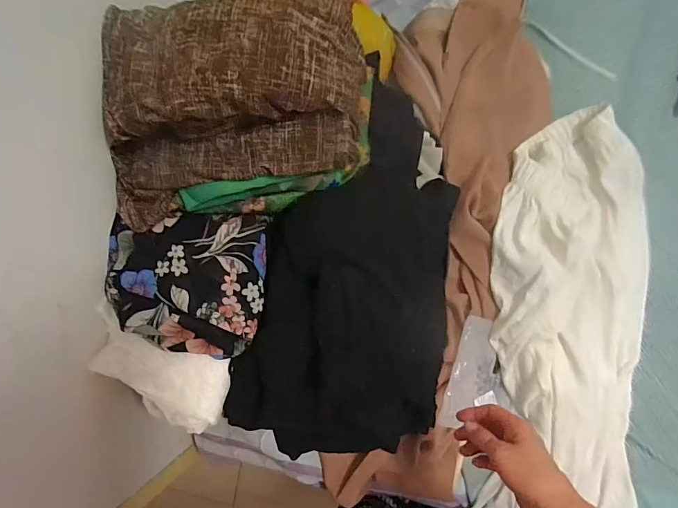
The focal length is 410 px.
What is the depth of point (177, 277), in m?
0.416
